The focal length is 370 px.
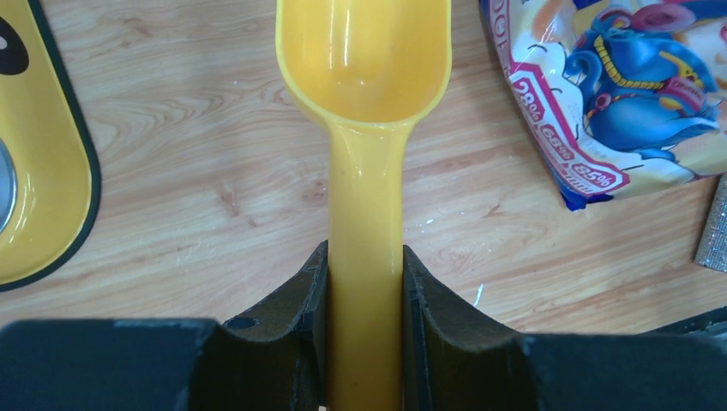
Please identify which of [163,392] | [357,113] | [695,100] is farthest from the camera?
[695,100]

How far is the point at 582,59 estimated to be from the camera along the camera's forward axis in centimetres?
30.5

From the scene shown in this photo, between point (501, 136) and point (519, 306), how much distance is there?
0.651 feet

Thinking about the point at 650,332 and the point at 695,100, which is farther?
the point at 650,332

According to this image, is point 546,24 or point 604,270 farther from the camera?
point 604,270

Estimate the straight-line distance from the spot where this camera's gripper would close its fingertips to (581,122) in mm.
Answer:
266

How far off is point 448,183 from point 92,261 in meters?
0.370

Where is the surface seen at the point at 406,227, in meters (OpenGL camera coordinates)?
(0.040, -0.020, -0.403)

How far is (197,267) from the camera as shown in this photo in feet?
1.231

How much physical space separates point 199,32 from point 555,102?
1.099ft

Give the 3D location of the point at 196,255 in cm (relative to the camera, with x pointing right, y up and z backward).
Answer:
(-17.6, -4.7, -37.4)

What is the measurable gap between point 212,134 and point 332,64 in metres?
0.261

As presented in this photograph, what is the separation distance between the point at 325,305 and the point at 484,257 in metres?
0.349

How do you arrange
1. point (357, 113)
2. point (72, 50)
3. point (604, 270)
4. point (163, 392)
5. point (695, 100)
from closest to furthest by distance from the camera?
point (163, 392)
point (357, 113)
point (695, 100)
point (72, 50)
point (604, 270)

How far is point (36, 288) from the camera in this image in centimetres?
35.5

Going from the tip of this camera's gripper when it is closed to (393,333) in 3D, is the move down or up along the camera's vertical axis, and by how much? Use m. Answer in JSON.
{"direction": "down", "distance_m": 0.020}

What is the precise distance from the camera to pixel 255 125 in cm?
36.9

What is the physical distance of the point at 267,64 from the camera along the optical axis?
1.194ft

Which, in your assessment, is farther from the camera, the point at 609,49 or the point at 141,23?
the point at 141,23

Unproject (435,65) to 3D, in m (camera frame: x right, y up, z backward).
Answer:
(0.023, 0.051, -0.130)

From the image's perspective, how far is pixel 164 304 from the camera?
374mm

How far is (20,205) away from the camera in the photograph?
1.004 ft

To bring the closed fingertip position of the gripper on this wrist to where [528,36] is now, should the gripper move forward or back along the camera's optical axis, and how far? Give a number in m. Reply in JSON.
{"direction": "forward", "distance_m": 0.158}

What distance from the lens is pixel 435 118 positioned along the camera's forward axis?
395 millimetres

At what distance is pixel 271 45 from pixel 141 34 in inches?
4.70

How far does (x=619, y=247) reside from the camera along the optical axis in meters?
0.446

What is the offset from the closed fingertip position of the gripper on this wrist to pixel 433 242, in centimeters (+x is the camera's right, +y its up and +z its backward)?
(7.1, -2.0, -26.1)
